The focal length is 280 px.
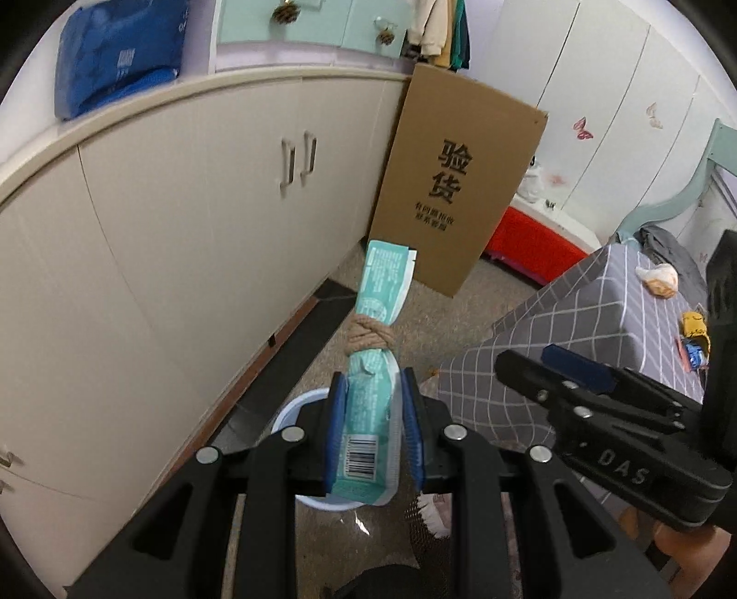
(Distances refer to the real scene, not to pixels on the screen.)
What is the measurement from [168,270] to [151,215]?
99 mm

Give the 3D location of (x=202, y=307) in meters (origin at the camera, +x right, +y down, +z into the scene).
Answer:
(-0.309, 0.000, 0.457)

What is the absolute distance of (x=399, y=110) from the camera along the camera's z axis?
784 millimetres

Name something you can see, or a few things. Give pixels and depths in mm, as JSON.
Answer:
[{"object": "teal knotted wrapper", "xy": [376, 364], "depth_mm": 122}]

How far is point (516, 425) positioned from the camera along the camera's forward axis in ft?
1.045

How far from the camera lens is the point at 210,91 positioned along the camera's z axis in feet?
0.775

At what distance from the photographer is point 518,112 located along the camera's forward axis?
0.594m

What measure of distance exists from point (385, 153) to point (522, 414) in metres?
0.912

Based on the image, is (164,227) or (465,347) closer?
(164,227)

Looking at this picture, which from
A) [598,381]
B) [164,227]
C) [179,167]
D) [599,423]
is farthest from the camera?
[164,227]

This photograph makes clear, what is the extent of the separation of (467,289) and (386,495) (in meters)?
1.233

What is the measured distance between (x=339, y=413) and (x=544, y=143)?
163.8 cm

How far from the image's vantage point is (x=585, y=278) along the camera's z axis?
32.4cm

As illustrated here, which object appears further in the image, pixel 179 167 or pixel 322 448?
pixel 179 167

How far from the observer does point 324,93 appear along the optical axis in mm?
436

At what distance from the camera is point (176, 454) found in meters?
0.524

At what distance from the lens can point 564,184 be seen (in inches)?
46.73

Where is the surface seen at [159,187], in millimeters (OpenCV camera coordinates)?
(-264, -149, 256)
